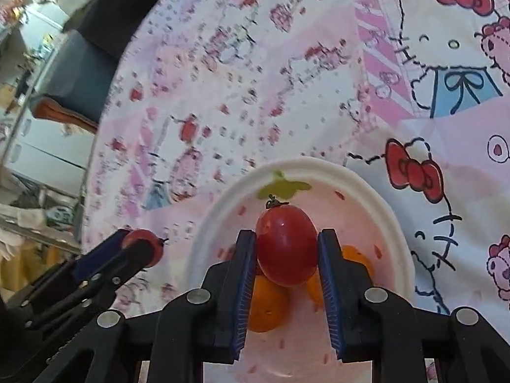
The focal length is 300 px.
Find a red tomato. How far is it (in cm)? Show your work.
Pixel: (284, 228)
Edges: (286, 203), (286, 286)
Size in the image = 286 - 203 = 83 px
Real size ≈ 3.9 cm
Depth = focal length · real size / size in the image = 300 · 3.9 / 83 = 14.1 cm
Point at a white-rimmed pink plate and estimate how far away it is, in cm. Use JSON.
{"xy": [287, 377], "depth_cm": 18.5}
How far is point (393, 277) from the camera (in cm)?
16.3
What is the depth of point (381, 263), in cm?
17.6
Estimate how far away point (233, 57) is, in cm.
35.8
